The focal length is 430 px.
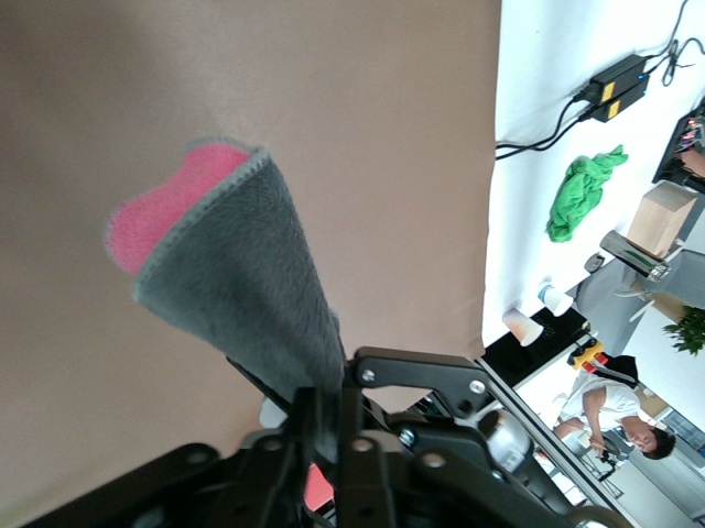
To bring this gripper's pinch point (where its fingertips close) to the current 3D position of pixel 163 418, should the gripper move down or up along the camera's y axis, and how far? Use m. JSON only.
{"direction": "down", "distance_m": 0.173}

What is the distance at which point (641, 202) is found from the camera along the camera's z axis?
3.843 feet

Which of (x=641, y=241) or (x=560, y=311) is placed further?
(x=641, y=241)

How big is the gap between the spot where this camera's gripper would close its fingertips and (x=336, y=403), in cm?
1.2

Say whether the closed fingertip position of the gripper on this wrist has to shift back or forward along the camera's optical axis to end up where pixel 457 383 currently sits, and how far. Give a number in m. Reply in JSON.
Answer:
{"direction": "forward", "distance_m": 0.037}

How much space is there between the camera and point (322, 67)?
0.470m

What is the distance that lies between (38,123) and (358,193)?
369 millimetres

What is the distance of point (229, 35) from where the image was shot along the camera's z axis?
40.3cm

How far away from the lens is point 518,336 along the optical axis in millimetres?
1127

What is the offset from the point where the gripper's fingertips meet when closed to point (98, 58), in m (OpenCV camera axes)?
(-0.209, -0.242, 0.197)

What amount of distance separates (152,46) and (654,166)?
119.8 cm

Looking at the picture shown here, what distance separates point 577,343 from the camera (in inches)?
65.03

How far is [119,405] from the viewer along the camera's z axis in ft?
1.971

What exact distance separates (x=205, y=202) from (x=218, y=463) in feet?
0.224

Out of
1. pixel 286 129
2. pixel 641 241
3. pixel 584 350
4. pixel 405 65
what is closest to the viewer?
pixel 286 129

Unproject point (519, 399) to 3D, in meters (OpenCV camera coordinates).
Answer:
(0.414, 0.333, 1.077)

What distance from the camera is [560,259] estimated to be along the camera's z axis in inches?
44.14

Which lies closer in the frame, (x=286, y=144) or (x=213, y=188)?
(x=213, y=188)

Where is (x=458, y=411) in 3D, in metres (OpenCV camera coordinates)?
(0.049, 0.068, 0.203)

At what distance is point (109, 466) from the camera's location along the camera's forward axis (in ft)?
2.169

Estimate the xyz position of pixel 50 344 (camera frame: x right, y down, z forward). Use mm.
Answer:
(-357, 89, 493)

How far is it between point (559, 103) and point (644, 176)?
0.546m

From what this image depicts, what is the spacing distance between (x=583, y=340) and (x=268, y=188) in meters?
1.827

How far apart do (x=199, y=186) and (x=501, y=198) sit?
77.1 cm

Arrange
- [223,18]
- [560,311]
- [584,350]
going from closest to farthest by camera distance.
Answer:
[223,18]
[560,311]
[584,350]

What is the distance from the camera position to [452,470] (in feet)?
0.347

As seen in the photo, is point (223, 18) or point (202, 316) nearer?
point (202, 316)
